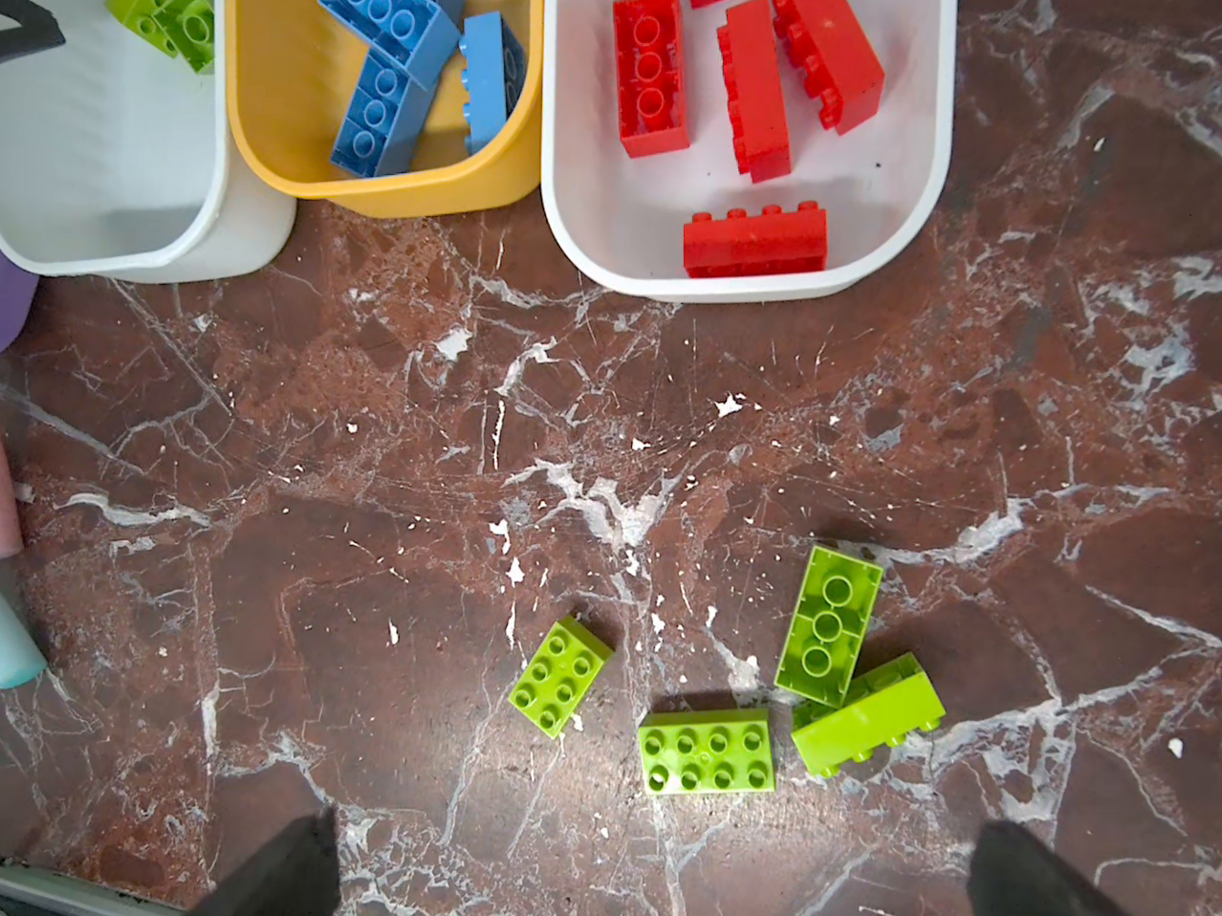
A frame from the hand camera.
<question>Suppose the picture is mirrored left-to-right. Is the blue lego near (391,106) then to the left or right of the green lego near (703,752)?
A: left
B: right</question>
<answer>B: right</answer>
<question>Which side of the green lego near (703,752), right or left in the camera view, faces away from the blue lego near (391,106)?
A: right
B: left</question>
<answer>A: right</answer>
